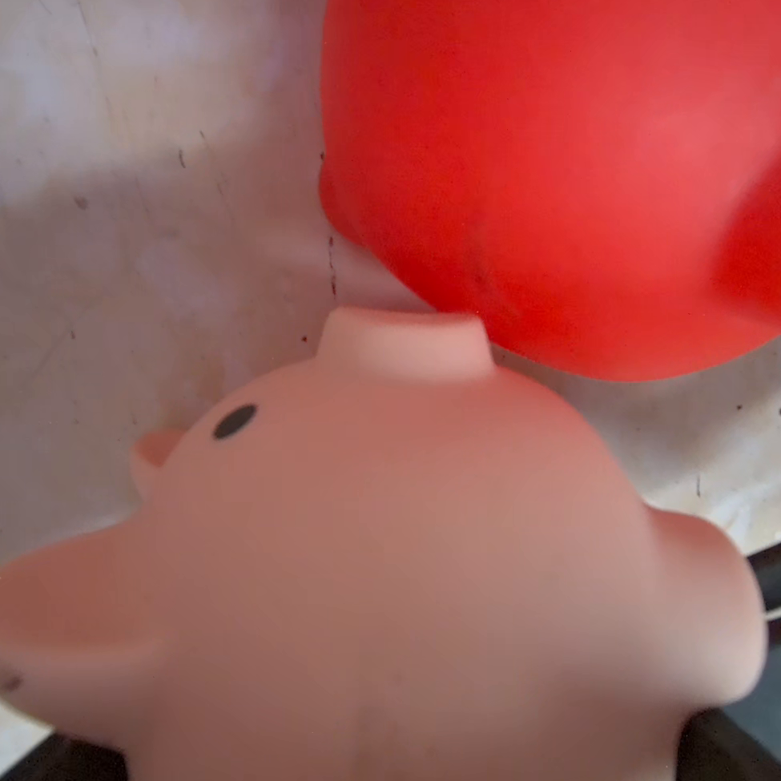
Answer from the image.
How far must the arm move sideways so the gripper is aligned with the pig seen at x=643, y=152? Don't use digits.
Right by three centimetres.

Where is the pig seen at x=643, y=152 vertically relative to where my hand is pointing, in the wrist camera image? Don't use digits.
Up by eight centimetres.

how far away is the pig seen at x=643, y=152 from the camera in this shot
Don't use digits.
Seven centimetres.

